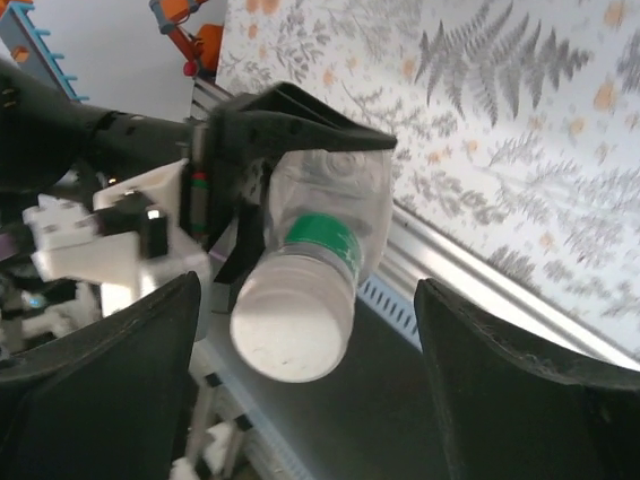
Does the white cap seen at (293,322) fall at a range of less than 35 centimetres from the camera? Return JSON.
Answer:
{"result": true}
Find the real distance, not the image one, between the white cap seen at (293,322) and the spot at pixel (459,81). Use cm. Return JSON.
Answer:
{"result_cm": 35.2}
So how far away from us is the spot at pixel (390,313) in this picture in cm? Return JSON.
Answer:
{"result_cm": 52.5}
